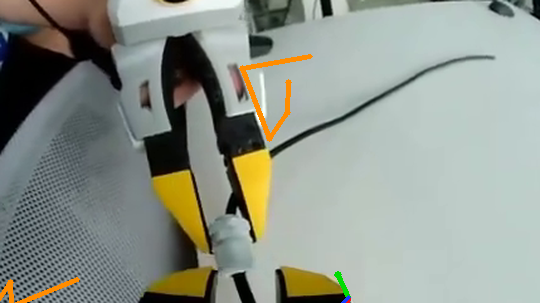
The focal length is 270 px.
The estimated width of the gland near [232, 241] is 2 cm.
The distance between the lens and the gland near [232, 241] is 12 cm.
